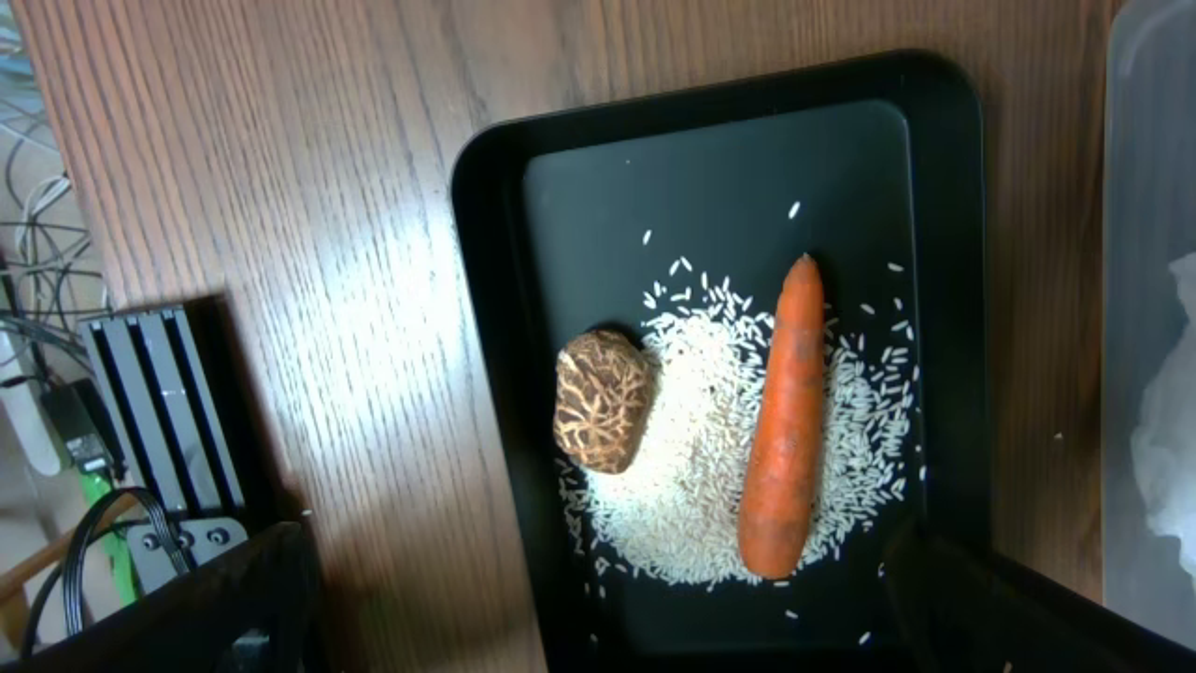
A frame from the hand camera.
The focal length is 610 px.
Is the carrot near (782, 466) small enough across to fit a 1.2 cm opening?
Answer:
Nope
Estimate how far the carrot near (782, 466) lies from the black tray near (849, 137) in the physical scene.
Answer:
~13.4 cm
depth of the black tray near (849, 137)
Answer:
~23.7 cm
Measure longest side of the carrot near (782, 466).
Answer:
~13.3 cm
